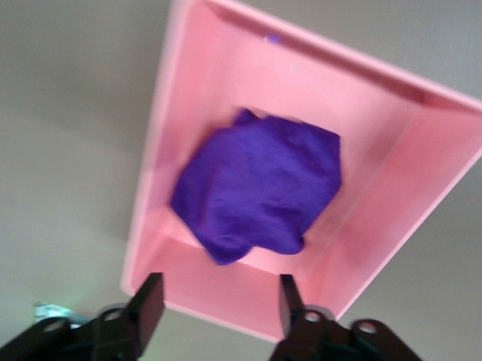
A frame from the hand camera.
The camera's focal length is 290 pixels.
Operator: Find the gripper-frame vertical offset from the pointing axis to the pink bin at (422, 150).
Options: down 7.6 cm | up 7.6 cm
Robot: up 7.6 cm
Operator: Find the gripper-frame vertical offset from the pointing axis to the cloth at (259, 185).
Options: down 3.6 cm | up 3.6 cm
Robot: up 3.6 cm
Operator: Give the depth of the cloth at (259, 185) relative to the camera.
Options: 68.9 cm | 16.0 cm | 7.7 cm | 33.2 cm
Robot: 33.2 cm
